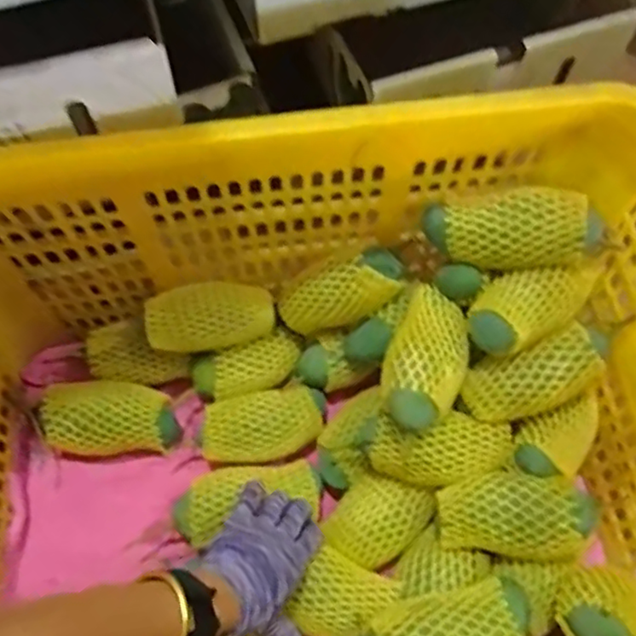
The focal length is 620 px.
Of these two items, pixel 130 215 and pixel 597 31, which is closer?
pixel 130 215

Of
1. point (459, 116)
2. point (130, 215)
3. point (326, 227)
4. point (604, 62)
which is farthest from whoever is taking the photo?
point (604, 62)

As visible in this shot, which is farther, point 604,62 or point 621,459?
point 604,62

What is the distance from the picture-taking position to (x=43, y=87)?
427mm

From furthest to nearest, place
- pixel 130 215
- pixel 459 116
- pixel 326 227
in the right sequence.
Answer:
pixel 326 227
pixel 130 215
pixel 459 116

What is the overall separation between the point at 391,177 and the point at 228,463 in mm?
310

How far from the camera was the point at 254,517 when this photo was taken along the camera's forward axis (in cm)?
51.1

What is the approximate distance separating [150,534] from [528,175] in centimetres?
47.5

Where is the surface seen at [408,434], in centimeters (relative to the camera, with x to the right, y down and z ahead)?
(7.7, 9.9, 53.2)

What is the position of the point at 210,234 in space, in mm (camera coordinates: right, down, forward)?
(-95, -74, 551)

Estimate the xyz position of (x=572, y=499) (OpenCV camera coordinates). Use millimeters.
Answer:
(212, 151, 519)

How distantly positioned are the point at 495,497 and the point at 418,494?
74 mm

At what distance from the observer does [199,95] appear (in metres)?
0.564

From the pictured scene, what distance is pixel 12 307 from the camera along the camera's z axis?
565 mm

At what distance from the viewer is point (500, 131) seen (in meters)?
0.481

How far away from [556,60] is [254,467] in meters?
0.499

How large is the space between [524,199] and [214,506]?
37.9 centimetres

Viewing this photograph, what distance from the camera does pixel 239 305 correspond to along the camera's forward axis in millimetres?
604

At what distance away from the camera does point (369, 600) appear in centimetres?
52.1

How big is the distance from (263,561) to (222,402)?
0.182 metres

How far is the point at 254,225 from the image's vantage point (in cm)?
55.7

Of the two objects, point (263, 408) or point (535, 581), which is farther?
point (263, 408)

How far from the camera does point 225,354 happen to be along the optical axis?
0.626m
